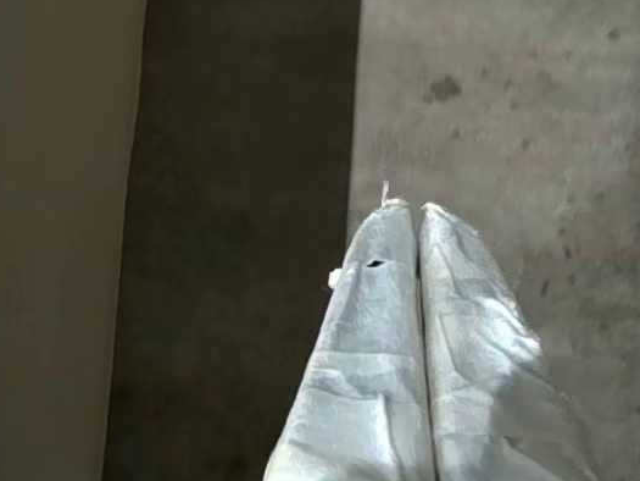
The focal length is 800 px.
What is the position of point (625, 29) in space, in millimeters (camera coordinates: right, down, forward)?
(244, -166, 623)

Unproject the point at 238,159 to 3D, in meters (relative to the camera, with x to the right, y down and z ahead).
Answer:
(-0.063, -0.063, 0.624)

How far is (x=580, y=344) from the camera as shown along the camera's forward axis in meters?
0.60

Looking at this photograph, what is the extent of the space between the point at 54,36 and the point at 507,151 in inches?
15.52

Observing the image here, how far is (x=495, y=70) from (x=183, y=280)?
0.30 meters

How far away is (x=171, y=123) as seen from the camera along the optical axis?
630 millimetres

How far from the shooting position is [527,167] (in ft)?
2.01

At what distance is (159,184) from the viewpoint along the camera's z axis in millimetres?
624

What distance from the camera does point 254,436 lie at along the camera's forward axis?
0.60 meters

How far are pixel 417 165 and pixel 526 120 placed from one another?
0.304 feet

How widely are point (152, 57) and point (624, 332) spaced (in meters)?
0.43

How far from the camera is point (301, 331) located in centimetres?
60.3

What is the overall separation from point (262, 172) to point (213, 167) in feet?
0.13

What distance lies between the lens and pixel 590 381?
59.2cm

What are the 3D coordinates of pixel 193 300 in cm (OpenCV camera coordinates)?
(-9.7, 4.8, 61.2)

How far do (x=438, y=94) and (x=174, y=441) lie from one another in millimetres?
338

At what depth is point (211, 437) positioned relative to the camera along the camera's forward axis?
1.964 ft

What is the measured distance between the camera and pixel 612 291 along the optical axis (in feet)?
1.97
